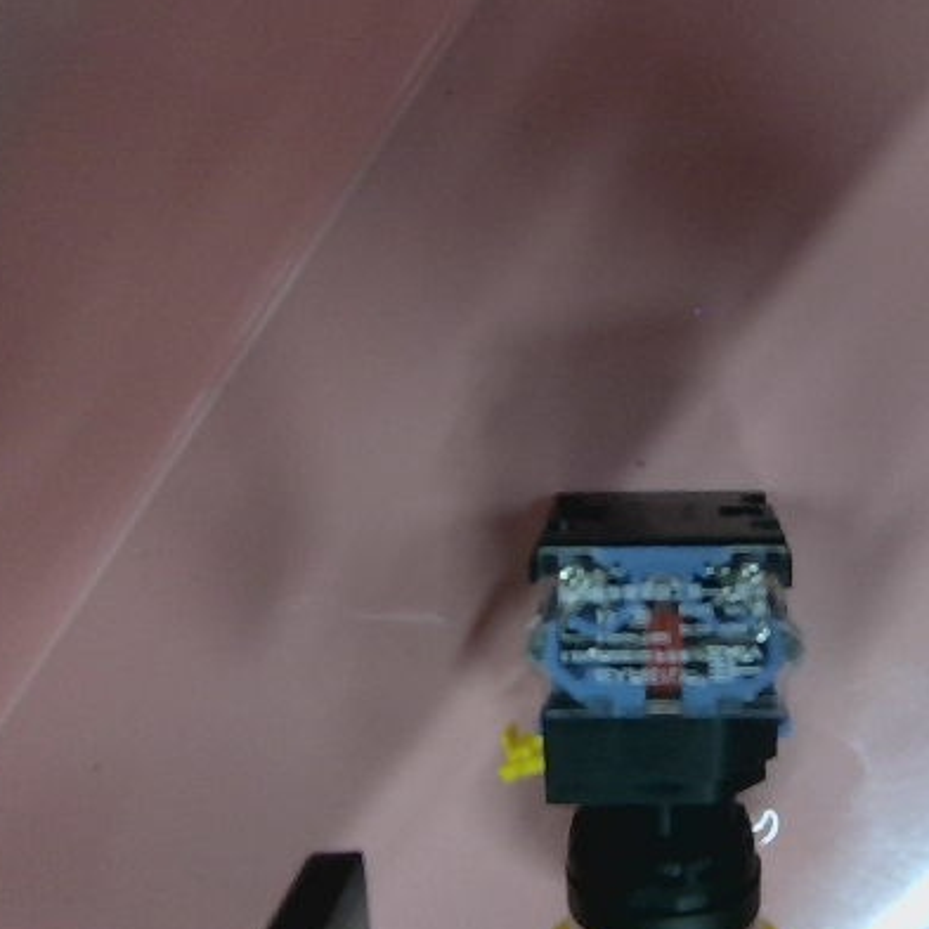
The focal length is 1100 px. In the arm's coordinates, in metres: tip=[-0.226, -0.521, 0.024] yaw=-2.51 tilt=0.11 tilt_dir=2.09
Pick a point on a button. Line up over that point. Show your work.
Button: pixel (658, 707)
Going straight down, the gripper lands at: (693, 871)
Error right in the picture ≈ -0.005 m
Error up in the picture ≈ 0.029 m
Picture right, in the arm's axes = (cos(yaw), sin(yaw)) = (cos(-2.51), sin(-2.51)) = (-0.807, -0.590)
Picture up, in the arm's axes = (-sin(yaw), cos(yaw)) = (0.590, -0.807)
Move = error right × picture right + error up × picture up = -0.005 × (-0.807, -0.590) + 0.029 × (0.590, -0.807) = (0.021, -0.020) m
Target = tip + move = (-0.226, -0.521) + (0.021, -0.020) = (-0.205, -0.541) m
Length of the move = √(0.021² + (-0.020)²) = 0.029 m
Already lined up (within 0.02 m)? 0.029 ≥ 0.02, so no
